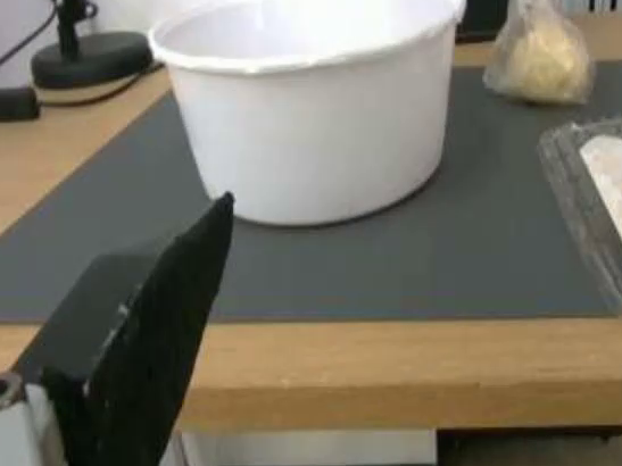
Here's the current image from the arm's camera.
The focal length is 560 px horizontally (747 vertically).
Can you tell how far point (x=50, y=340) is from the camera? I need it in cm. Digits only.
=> 8.9
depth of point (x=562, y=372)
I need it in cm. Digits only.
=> 23.9
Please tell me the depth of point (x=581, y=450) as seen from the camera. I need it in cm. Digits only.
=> 115.5
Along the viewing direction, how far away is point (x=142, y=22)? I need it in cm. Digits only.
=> 94.8
